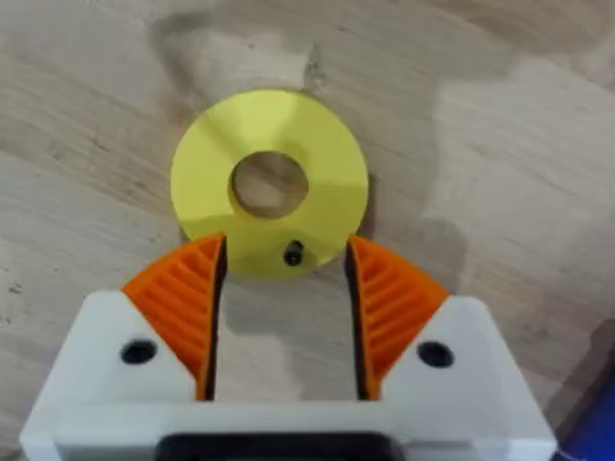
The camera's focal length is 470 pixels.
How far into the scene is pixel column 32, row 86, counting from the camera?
205 mm
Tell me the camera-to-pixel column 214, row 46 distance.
203 mm
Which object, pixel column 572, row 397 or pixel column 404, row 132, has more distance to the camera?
pixel column 572, row 397
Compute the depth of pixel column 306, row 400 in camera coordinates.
273 mm
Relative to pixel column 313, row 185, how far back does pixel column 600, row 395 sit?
57 mm
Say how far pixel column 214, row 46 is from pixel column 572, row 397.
269 mm
